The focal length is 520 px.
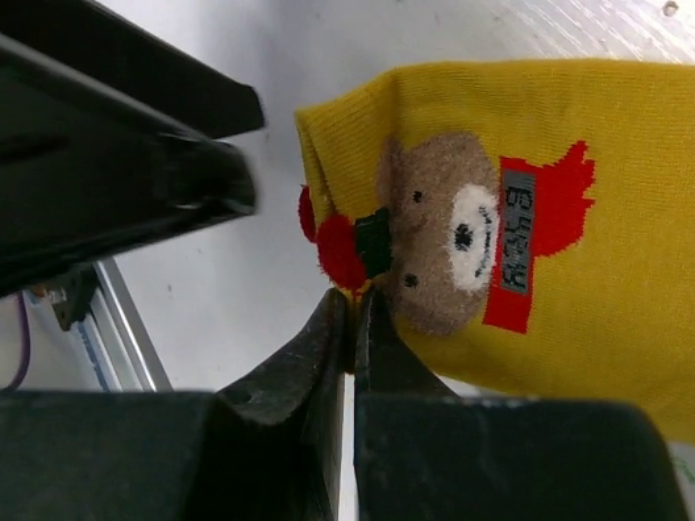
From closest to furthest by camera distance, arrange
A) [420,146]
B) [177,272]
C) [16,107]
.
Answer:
[16,107] → [420,146] → [177,272]

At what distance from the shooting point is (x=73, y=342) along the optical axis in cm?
39.6

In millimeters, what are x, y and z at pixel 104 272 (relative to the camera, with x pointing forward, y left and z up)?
(337, 154, -8)

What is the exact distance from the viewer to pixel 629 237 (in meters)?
0.10

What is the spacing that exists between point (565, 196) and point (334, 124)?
57 mm

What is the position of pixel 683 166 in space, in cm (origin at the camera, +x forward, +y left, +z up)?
(9.2, -6.3, 1.8)

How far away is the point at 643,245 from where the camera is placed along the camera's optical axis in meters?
0.10

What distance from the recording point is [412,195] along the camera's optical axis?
13.7cm

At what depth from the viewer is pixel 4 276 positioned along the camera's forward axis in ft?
0.30

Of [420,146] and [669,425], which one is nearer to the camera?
[669,425]

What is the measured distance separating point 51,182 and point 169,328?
213 millimetres

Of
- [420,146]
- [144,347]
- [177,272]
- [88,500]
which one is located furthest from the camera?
[144,347]

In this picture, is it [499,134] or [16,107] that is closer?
[16,107]

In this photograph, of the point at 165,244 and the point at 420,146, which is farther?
the point at 165,244

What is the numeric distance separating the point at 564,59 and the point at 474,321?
6.5 centimetres

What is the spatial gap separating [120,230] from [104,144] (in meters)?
0.01

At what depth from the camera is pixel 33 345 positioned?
478 mm

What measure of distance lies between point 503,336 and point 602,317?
0.083 ft

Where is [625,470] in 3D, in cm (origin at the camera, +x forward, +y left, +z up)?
(3.0, -1.7, -1.3)

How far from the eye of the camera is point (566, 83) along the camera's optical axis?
104mm

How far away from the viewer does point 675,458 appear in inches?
4.46

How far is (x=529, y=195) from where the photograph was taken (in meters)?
0.11

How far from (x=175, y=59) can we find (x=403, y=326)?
0.340 ft
